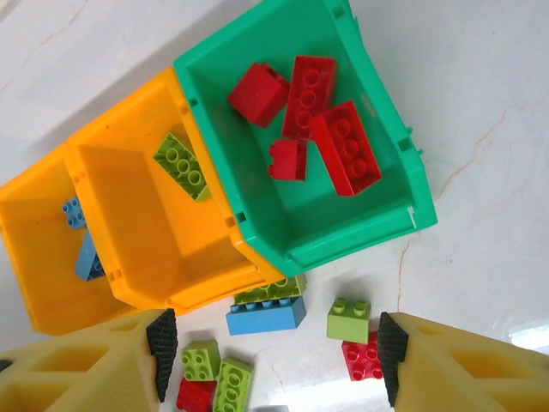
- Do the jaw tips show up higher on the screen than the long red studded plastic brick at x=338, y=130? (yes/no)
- no
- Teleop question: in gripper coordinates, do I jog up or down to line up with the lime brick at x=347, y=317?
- down
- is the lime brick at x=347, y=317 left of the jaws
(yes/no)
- no
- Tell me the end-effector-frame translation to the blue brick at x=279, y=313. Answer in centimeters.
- right by 0.2cm, down by 13.2cm, forward by 14.0cm
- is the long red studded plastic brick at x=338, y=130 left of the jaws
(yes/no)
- no
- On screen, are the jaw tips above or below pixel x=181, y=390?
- above
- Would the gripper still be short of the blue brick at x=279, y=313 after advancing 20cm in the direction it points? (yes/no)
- no
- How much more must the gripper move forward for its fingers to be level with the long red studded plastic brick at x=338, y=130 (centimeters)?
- about 17.7cm
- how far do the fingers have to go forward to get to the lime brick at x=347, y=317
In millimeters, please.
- about 125mm
